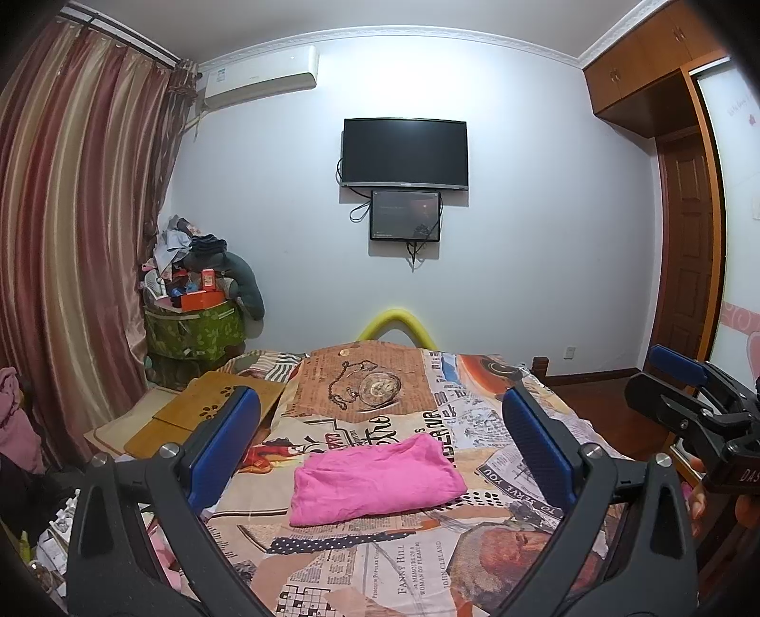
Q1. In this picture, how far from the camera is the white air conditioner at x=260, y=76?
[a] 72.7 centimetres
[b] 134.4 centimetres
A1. b

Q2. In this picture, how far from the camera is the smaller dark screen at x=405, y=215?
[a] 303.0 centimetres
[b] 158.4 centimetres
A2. b

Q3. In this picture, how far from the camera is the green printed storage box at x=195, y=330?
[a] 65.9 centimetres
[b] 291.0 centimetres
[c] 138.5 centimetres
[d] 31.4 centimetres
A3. c

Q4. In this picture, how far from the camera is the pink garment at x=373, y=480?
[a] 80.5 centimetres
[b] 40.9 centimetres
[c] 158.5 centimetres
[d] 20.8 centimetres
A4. b

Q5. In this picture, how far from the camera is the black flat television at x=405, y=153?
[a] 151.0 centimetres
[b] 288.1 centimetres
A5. a

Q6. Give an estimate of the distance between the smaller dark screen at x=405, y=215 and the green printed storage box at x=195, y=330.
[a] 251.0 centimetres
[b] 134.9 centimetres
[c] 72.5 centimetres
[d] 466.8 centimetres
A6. b

